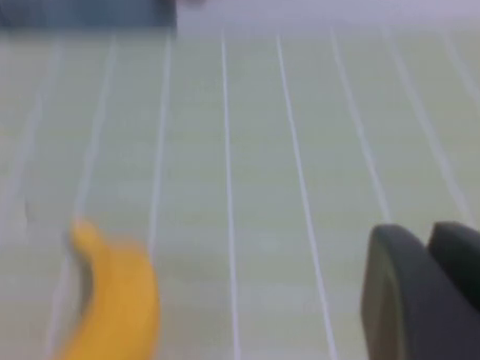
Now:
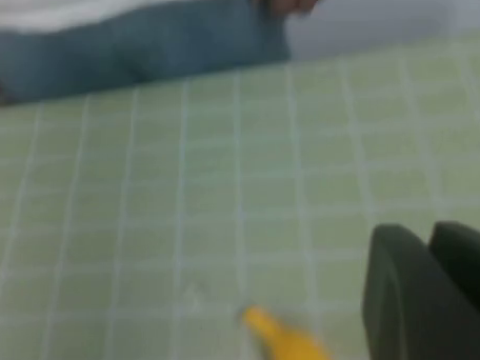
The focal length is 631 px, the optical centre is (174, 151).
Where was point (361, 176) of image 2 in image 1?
[226, 125]
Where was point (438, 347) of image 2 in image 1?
on the gripper
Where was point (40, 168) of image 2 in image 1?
out of view
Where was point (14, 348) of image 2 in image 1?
out of view
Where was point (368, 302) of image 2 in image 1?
on the gripper
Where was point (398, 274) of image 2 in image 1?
on the gripper
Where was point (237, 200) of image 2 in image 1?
[94, 132]
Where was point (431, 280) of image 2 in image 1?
on the gripper
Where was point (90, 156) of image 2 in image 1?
out of view
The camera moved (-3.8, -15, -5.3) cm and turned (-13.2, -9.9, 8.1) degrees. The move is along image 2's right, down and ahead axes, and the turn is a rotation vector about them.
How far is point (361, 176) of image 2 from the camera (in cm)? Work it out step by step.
Same point in image 1: (226, 125)
Lens distortion: small
Corrected for the turn = (226, 125) rotated by (13.2, 9.9, -8.1) degrees = (328, -43)
Parallax in y = -43 - 176 = -219 px
Pixels from centre = -43 - 151 = -194 px
Depth = (focal length · move down - pixels from centre · move ahead) / parallax = (631 · (-15) - (-194) · (-5.3)) / (-219) = (-9465 - 1028.2) / (-219) = -10493.2 / (-219) = 47.9 cm
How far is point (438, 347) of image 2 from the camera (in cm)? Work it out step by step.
Same point in image 1: it moves with the camera, so can't triangulate
Estimated depth ≈ 7.5 cm
